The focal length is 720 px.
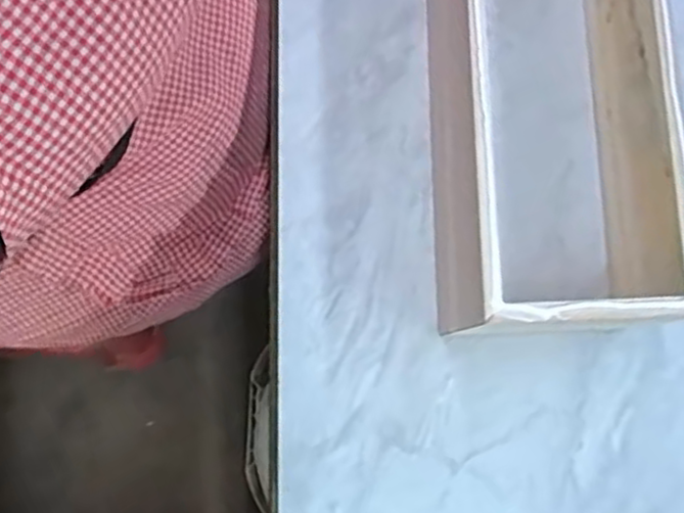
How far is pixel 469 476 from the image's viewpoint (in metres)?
0.376

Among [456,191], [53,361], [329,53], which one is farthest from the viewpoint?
[53,361]

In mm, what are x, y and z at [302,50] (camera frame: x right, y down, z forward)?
(-23, -116, 402)

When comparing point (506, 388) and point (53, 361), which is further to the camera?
point (53, 361)

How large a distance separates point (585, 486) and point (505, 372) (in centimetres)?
6.5

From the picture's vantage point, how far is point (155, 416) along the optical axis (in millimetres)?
1020

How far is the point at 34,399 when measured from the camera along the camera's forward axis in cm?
97.2

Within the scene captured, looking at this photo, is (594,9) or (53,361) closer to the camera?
(594,9)

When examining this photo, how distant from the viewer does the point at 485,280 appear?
1.116ft

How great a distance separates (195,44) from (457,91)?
0.447 feet

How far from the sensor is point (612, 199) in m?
0.415

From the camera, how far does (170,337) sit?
1.037 m

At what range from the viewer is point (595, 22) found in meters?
0.433

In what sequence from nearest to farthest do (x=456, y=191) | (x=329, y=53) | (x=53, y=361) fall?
(x=456, y=191), (x=329, y=53), (x=53, y=361)

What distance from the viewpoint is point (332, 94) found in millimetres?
404

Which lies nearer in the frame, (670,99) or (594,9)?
(670,99)

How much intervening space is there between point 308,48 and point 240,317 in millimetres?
677

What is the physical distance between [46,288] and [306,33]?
209 millimetres

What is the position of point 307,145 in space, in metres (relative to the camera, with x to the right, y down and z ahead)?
(-0.020, -0.060, 0.391)

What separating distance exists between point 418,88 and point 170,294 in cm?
19.6

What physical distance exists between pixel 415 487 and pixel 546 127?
0.208 metres

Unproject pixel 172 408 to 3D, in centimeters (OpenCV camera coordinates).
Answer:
(-24.5, 21.7, 101.9)

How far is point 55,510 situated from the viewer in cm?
94.0
